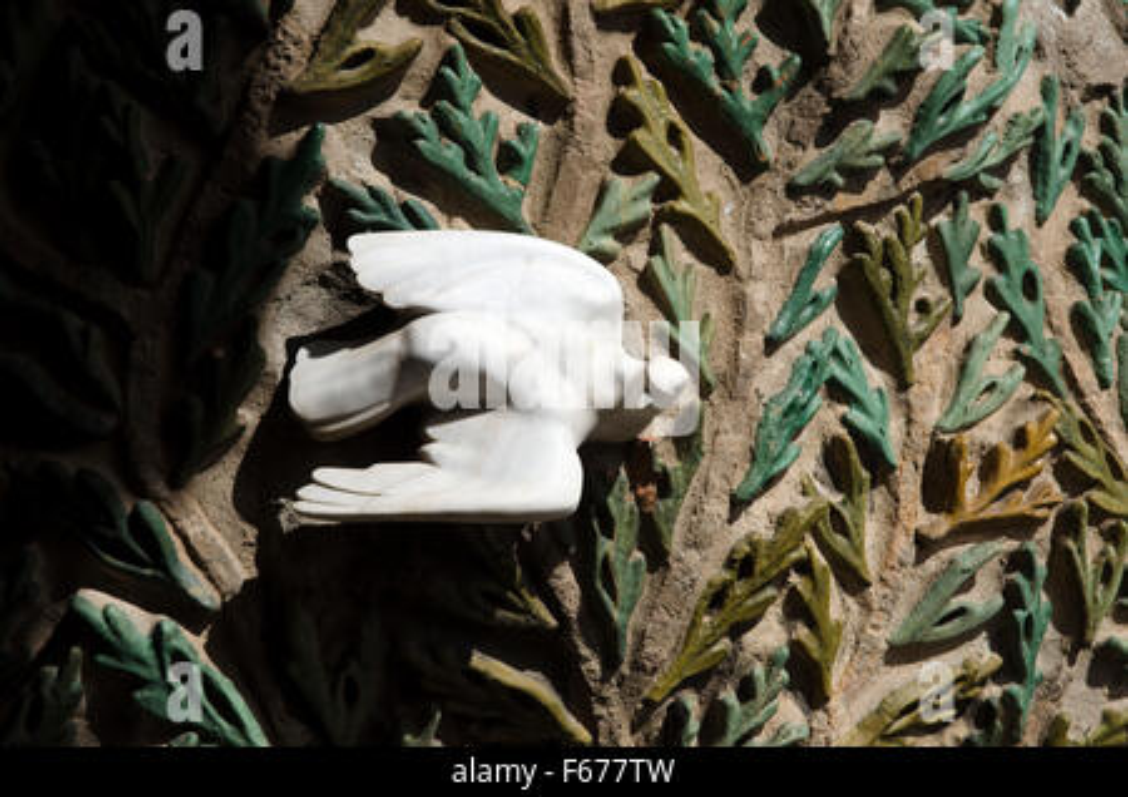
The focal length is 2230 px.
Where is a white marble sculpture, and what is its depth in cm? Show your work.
Position in the image: (490, 357)
Endpoints: (309, 427), (685, 367)
Span in pixels = sqrt((685 - 309)^2 + (427 - 367)^2) = 381 px
Physical span ≈ 40.0 cm
Distance from the camera = focal length * physical span / span in pixels = 2230 * 40.0 / 381 = 234.1 cm
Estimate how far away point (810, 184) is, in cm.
262.8
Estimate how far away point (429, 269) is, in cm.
236.8
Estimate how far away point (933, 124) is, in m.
2.670
